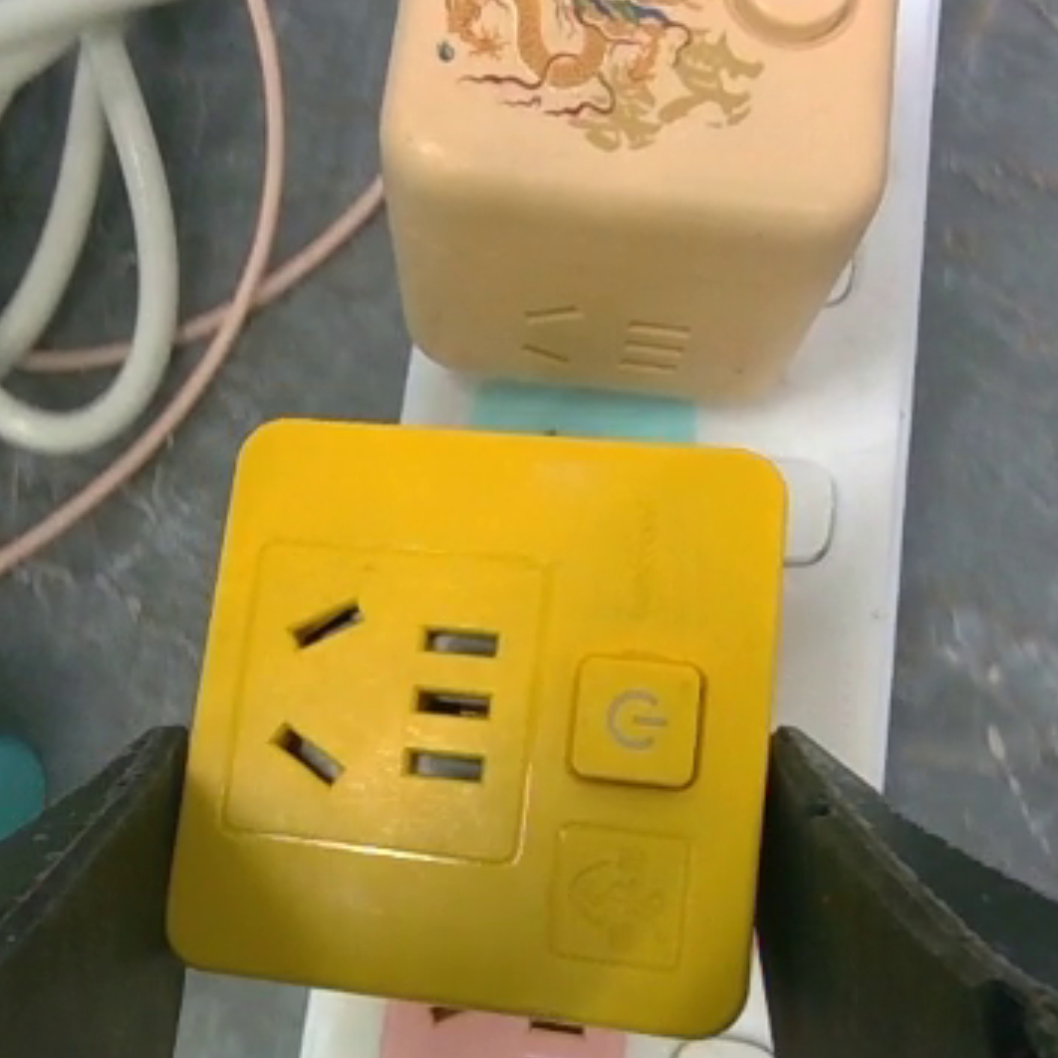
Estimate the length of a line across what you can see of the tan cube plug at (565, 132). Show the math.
Actual size ≈ 5.5 cm
Endpoints: (381, 123), (888, 149)
Apparent size = √((888 − 381)² + (149 − 123)²) = 508 px
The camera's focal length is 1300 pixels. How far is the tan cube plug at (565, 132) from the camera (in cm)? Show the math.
Depth = focal length × actual size ÷ apparent size = 1300 × 5.5 ÷ 508 = 14.1 cm
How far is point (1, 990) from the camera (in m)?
0.085
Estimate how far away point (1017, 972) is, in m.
0.078
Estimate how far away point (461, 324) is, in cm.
17.4
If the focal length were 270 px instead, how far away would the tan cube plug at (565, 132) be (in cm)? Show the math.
Depth = focal length × actual size ÷ apparent size = 270 × 5.5 ÷ 508 = 2.9 cm
